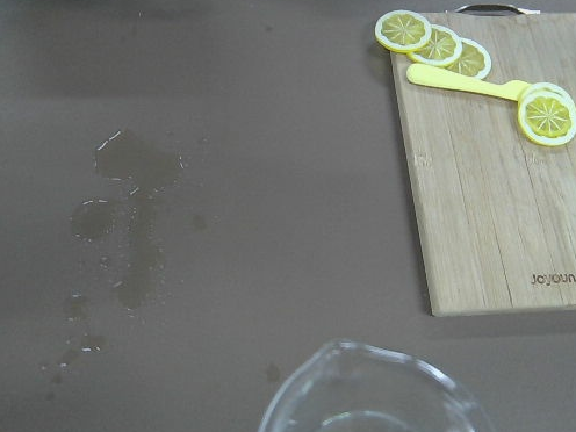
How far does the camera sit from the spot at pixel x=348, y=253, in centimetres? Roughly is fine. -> around 47 centimetres
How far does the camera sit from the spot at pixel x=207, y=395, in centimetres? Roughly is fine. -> around 42 centimetres
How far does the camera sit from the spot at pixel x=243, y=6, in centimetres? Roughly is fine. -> around 59 centimetres
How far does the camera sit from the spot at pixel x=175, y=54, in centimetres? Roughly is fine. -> around 56 centimetres
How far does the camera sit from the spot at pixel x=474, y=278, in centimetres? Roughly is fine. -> around 45 centimetres
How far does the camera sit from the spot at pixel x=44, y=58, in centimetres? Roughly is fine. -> around 55 centimetres
